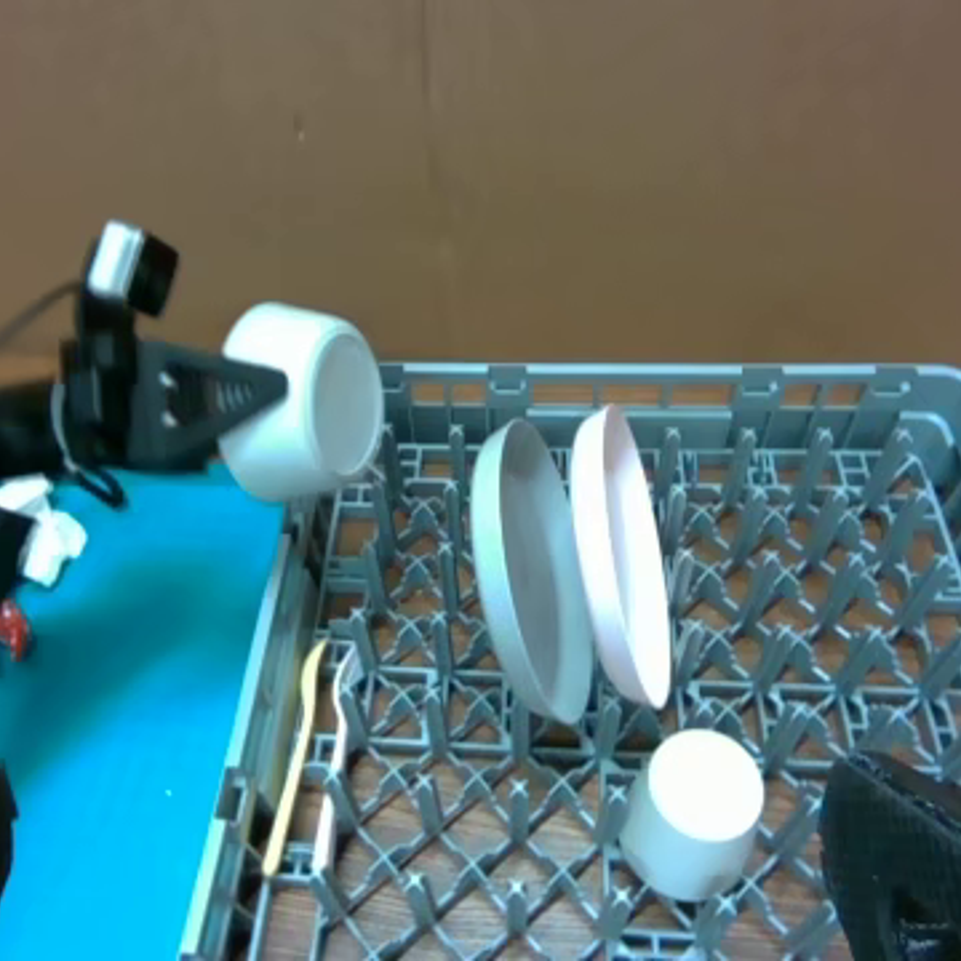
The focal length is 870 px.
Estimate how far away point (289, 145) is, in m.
0.663
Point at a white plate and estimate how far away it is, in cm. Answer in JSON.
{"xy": [532, 561], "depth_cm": 54.5}
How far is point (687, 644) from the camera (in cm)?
57.3
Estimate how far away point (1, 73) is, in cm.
65.4
